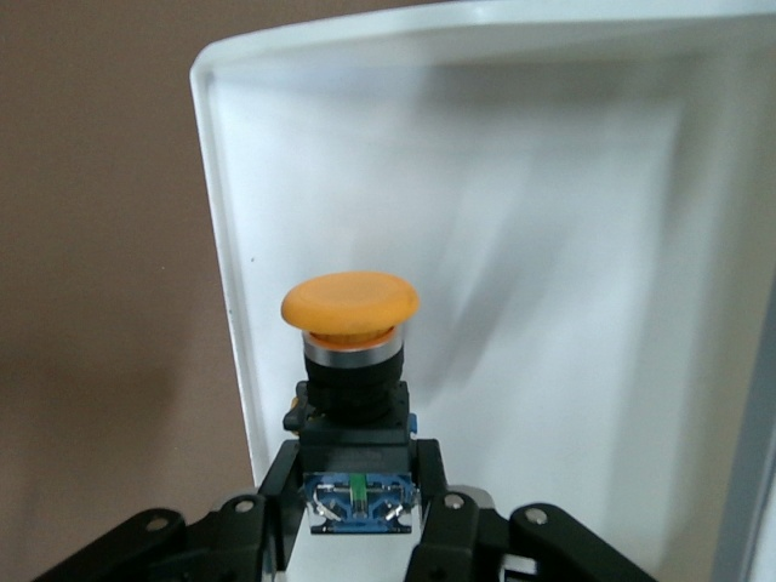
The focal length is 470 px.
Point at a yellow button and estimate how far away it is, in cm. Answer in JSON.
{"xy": [348, 308], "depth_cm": 12.7}
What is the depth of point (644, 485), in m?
0.240
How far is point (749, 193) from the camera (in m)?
0.182
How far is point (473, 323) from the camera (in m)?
0.217
